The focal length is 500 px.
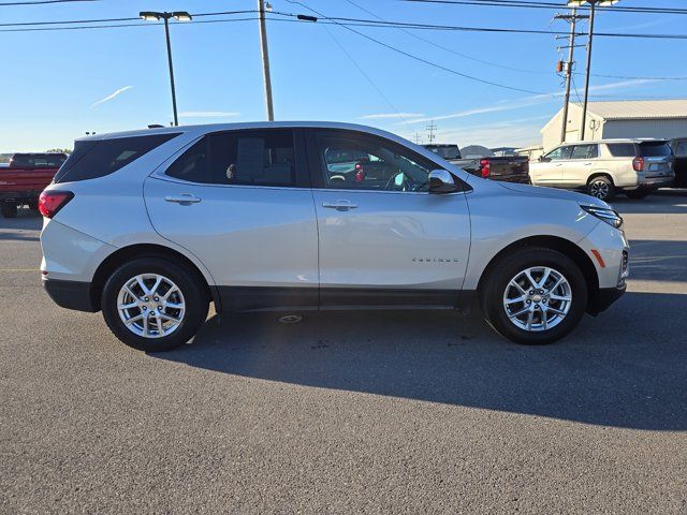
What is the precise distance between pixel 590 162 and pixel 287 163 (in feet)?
46.9

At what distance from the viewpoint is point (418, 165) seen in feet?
13.7

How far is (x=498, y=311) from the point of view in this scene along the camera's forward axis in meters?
4.14

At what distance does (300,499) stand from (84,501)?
103 cm

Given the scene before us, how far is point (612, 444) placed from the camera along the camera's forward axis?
2.78m

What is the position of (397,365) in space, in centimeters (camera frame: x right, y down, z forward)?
(42, 84, 388)

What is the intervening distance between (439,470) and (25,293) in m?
5.85

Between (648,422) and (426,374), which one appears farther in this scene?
(426,374)

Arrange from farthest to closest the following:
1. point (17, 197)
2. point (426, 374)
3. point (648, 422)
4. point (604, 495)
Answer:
point (17, 197), point (426, 374), point (648, 422), point (604, 495)

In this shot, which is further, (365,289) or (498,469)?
(365,289)

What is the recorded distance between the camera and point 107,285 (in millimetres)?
4070

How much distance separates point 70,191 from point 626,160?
50.6ft

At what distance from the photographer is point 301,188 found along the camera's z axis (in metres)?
4.08

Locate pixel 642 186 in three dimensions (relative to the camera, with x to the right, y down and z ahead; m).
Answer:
(8.96, -2.14, 14.88)

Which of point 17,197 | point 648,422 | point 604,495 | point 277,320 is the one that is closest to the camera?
point 604,495

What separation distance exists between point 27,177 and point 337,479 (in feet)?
52.6

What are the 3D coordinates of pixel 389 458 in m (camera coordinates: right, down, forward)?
(0.25, 1.09, 2.68)

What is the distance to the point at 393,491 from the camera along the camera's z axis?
241 cm

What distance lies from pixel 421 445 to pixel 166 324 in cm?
243

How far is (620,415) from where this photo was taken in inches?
121

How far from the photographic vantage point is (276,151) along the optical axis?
4184 mm

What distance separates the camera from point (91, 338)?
458 cm

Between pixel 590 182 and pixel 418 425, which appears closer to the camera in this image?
pixel 418 425
